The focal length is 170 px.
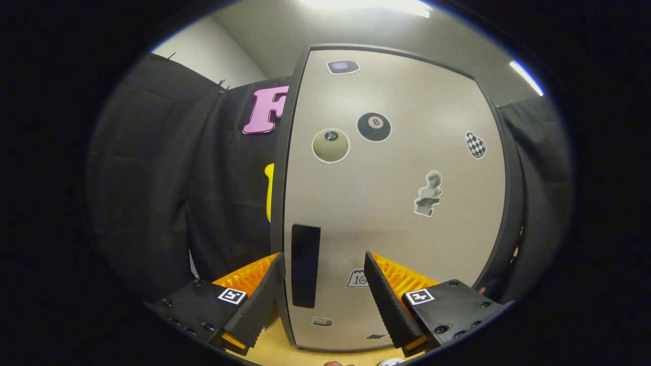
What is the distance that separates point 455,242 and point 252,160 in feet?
2.45

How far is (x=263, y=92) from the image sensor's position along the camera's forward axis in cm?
69.7

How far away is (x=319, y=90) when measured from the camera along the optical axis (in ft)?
0.64

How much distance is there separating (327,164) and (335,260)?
0.13m

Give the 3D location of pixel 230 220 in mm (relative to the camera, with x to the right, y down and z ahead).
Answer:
(-454, 161, 654)

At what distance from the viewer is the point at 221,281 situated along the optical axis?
0.251ft

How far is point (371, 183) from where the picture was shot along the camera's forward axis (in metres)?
0.19

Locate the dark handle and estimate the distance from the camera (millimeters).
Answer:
(305, 266), 185 millimeters

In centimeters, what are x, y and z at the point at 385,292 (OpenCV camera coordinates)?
(3.5, 7.5, 8.2)

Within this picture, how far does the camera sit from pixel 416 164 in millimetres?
183

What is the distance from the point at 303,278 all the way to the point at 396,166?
198 millimetres

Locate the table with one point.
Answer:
(277, 351)

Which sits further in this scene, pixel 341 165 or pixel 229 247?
pixel 229 247

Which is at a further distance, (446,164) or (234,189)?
(234,189)

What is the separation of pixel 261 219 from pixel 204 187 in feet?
1.26

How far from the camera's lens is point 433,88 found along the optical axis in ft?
0.59

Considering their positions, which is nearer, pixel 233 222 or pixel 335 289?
pixel 335 289

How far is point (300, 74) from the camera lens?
19.9 cm

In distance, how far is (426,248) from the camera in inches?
6.99

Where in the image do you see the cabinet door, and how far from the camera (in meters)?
(397, 203), 0.184 meters
